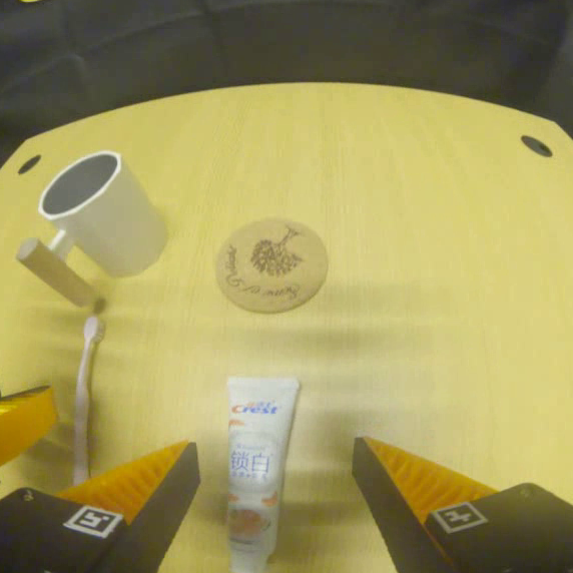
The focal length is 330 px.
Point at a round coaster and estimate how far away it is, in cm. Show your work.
Position in the image: (269, 264)
Edges: (215, 265), (327, 265)
Size in pixels = 327 − 215 = 112 px
Physical size ≈ 9.9 cm
Distance from the camera = focal length × physical size / size in pixels = 330 × 9.9 / 112 = 29.2 cm
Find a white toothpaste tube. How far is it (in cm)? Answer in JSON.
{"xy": [260, 397], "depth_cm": 23.1}
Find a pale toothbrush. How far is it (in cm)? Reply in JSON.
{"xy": [96, 327], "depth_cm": 28.0}
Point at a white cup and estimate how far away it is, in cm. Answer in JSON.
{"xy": [96, 206], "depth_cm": 20.6}
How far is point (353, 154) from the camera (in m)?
0.33
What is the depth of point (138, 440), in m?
0.24
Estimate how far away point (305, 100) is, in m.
0.42
